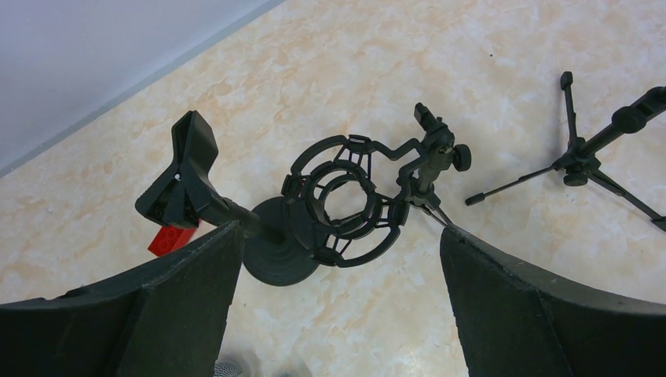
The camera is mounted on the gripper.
fingertips → the tripod stand near (579, 162) - 13.2 inches
